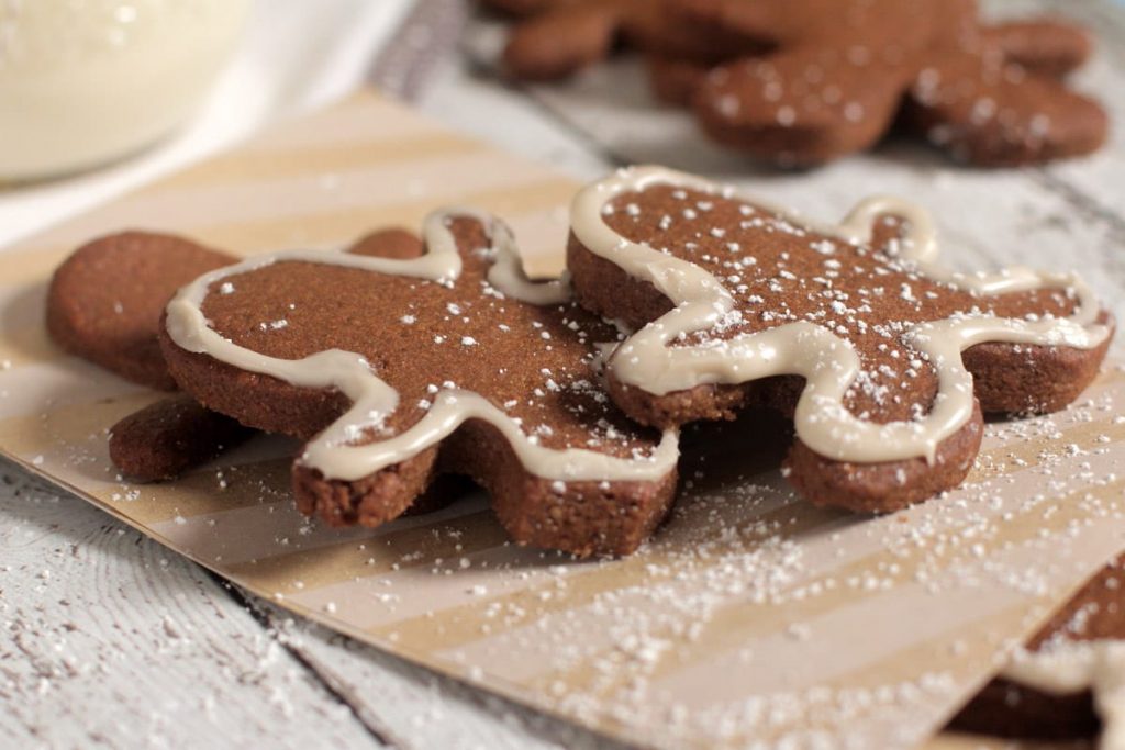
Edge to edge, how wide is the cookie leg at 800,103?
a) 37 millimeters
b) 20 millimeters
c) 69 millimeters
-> b) 20 millimeters
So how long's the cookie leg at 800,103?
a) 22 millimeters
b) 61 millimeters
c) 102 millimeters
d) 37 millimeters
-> d) 37 millimeters
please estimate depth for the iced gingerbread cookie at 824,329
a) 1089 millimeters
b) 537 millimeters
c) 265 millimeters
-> c) 265 millimeters
